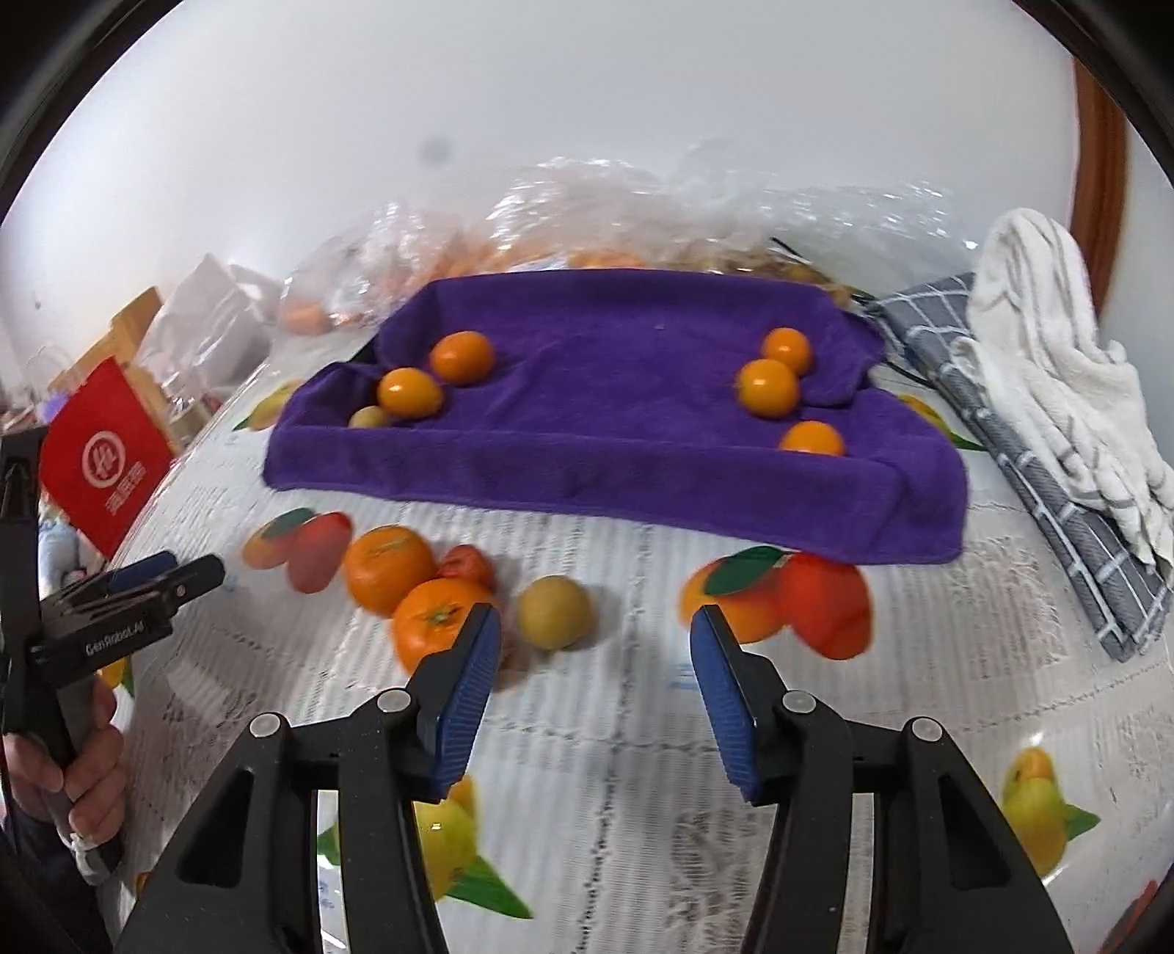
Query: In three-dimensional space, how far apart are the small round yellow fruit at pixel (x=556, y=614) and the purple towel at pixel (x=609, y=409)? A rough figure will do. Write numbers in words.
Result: Fourteen centimetres
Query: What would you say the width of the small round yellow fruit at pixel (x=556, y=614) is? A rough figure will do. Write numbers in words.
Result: Three centimetres
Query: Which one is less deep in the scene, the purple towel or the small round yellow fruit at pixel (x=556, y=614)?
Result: The small round yellow fruit
